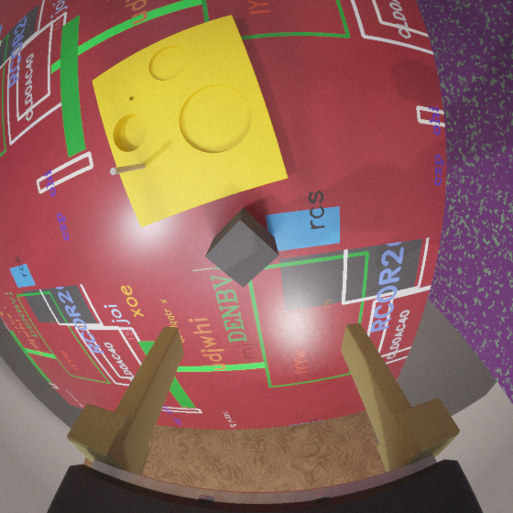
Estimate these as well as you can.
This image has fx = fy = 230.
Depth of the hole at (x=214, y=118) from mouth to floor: 0.5 centimeters
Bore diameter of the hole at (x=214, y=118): 5.2 centimeters
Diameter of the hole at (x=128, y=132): 3.0 centimeters
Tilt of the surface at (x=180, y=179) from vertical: 90 deg
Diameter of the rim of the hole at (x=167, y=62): 3.0 centimeters
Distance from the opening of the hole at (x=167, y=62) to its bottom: 0.3 centimeters
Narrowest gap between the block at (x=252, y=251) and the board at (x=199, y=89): 1.4 centimeters
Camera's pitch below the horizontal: 65 deg
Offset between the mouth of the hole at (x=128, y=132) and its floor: 1.1 centimeters
